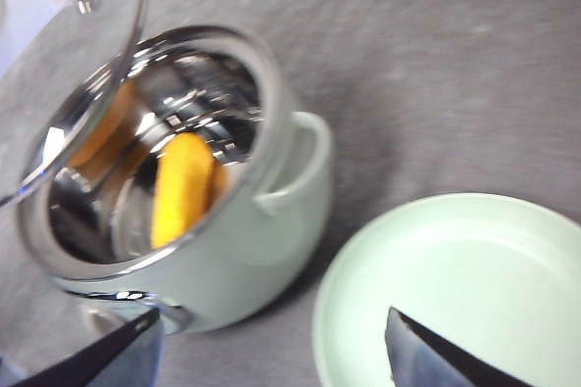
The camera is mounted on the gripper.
left or right of the jaws: the plate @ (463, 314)
right

in gripper-cam coordinates, is the lid an up move or a down move?
up

Checking: how far is the lid from my camera right now?
40.4 cm

The gripper needs to line up with the lid; what side-to-side move does that take?
left 20.6 cm

does the tool need to go right to center on the yellow-orange corn
(yes/no)
no

Determine whether the gripper is lined up with the steamer to a tolerance of 2 cm. (yes/no)
no

Along the gripper's pointing direction, how far is the fingertip plane from the plate?
15.3 cm

